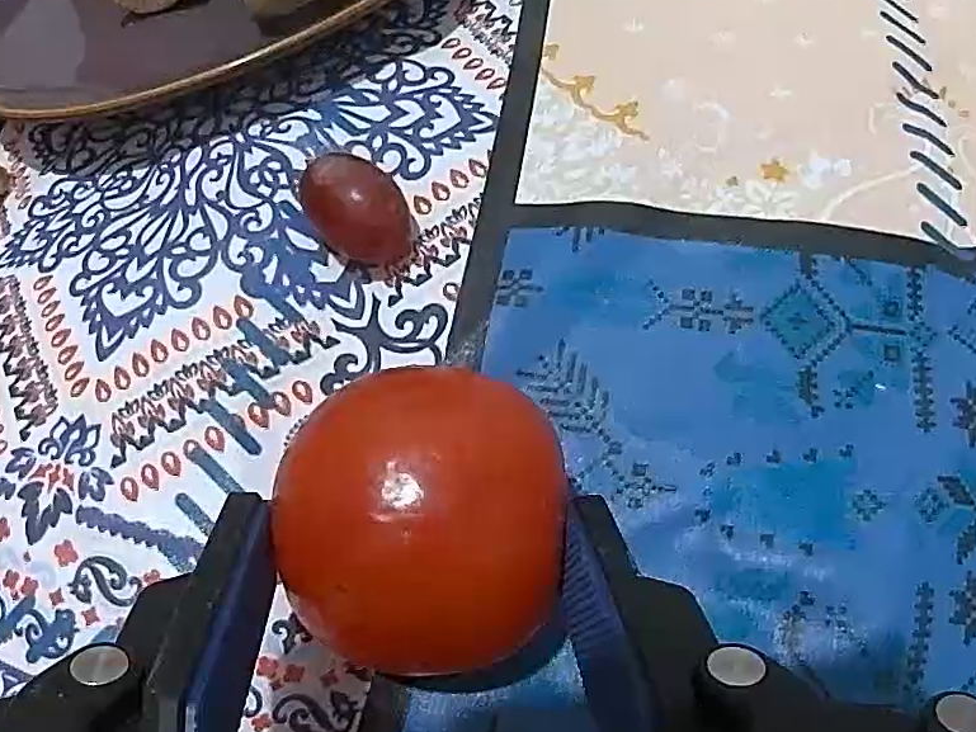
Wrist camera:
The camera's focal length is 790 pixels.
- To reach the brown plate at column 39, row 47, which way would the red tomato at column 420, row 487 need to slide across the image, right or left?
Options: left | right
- left
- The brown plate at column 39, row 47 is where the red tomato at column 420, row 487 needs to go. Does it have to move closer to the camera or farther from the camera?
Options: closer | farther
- farther
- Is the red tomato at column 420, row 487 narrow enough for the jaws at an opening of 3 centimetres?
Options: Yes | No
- No
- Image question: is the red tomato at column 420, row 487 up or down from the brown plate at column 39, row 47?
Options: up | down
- down
